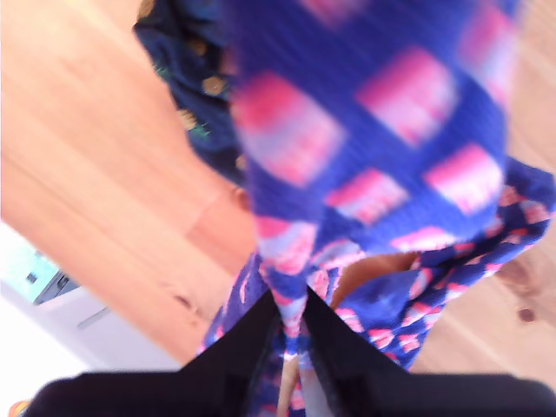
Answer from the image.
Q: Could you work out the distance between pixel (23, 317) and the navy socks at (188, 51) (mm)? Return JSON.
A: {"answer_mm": 247}
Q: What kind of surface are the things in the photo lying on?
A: They are on a light wooden surface with visible knots.
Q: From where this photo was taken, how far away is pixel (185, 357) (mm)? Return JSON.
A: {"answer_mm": 329}
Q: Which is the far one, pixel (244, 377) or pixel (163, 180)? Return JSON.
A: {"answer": "pixel (163, 180)"}
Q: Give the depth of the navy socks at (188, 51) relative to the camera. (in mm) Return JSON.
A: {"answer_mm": 267}
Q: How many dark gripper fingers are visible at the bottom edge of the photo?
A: Two
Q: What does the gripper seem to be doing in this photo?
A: It seems to be picking up or holding a piece of patterned fabric.
